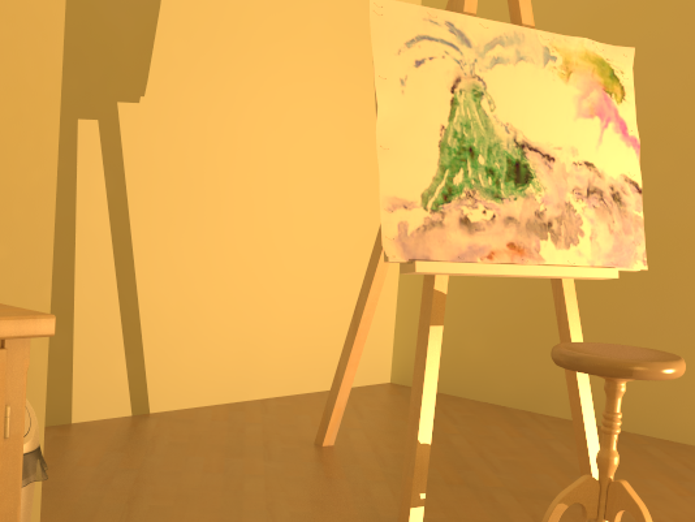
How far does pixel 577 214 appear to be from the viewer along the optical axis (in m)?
3.49

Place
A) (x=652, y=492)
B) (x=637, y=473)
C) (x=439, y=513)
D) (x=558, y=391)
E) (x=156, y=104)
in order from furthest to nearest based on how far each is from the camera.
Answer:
(x=558, y=391)
(x=156, y=104)
(x=637, y=473)
(x=652, y=492)
(x=439, y=513)

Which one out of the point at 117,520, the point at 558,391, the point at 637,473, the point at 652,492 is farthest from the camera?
the point at 558,391

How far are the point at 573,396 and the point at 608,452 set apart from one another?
1.76 ft

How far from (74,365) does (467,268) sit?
1.67 metres

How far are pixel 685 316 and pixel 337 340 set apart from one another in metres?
1.56

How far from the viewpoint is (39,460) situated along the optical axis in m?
2.04

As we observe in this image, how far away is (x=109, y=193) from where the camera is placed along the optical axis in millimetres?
4216

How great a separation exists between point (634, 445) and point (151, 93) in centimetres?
231

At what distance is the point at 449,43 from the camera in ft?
10.8

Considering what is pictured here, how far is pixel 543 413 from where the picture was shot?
5.06 m

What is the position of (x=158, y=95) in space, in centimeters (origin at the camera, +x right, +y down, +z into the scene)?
(-70, -61, 434)

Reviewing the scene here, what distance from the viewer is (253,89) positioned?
15.5ft

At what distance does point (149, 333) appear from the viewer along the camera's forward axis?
174 inches

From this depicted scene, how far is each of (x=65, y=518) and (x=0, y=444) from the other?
5.28 feet

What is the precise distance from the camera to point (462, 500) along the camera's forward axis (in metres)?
3.49

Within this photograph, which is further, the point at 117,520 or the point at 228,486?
the point at 228,486

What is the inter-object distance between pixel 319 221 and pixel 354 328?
1218 millimetres

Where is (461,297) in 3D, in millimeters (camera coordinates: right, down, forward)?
(529, 170, 5342)

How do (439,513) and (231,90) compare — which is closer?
(439,513)

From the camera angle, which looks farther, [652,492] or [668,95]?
[668,95]

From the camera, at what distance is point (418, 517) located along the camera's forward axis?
10.2 ft

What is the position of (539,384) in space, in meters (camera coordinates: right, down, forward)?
(0.85, 0.55, 5.07)
